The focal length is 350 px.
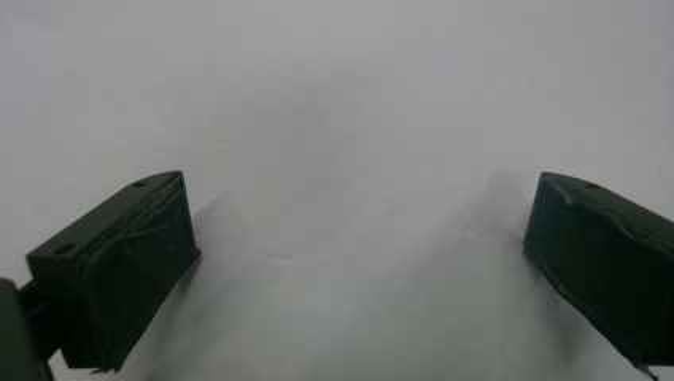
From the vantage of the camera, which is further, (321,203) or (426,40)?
(426,40)

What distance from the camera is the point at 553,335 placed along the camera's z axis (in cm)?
8.9

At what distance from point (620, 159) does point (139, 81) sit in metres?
0.161

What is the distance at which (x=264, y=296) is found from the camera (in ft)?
0.301

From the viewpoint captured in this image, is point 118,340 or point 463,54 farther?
point 463,54

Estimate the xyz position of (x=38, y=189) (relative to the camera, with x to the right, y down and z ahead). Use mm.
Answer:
(-89, 0, 102)

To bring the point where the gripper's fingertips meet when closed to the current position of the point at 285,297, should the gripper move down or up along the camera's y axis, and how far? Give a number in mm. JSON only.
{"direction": "down", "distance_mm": 26}

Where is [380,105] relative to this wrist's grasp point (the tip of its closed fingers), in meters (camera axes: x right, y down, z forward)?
(0.005, -0.030, 0.004)

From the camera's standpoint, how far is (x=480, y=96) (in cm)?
11.7

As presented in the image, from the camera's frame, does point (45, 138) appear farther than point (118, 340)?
Yes

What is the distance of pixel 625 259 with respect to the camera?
61mm

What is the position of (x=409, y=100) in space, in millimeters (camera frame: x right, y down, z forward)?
(24, -30, 116)

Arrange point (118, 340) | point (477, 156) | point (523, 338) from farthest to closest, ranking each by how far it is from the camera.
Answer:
point (477, 156) → point (523, 338) → point (118, 340)

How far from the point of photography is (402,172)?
10.6 centimetres

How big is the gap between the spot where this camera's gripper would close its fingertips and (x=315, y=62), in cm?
5.2

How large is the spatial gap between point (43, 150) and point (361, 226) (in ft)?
0.335

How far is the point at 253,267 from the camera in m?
0.095

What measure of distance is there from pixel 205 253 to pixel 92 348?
4.0cm

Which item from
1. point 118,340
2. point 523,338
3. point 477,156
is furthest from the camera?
point 477,156

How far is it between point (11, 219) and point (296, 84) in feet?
0.307

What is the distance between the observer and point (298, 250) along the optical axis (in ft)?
0.317

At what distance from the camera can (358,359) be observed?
0.282ft

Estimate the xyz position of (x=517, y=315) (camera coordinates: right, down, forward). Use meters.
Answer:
(0.048, 0.033, 0.090)

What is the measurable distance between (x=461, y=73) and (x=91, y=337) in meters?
0.125

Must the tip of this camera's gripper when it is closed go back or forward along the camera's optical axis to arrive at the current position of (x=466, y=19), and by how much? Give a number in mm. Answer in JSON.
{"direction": "forward", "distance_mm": 20}

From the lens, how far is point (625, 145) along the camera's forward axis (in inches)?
4.36
